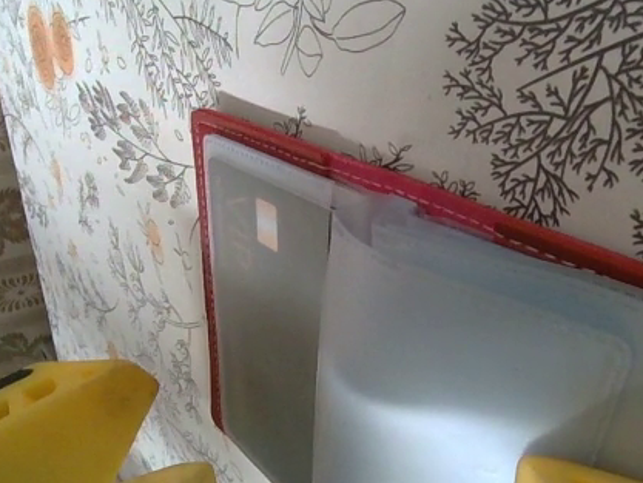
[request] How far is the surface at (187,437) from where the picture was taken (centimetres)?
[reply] About 26.2 cm
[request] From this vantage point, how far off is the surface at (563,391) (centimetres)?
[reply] About 8.3 cm
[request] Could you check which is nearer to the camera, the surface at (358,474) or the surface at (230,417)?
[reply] The surface at (358,474)
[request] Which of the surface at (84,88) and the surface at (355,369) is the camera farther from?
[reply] The surface at (84,88)
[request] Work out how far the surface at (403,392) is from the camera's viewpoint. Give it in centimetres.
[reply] About 10.3 cm
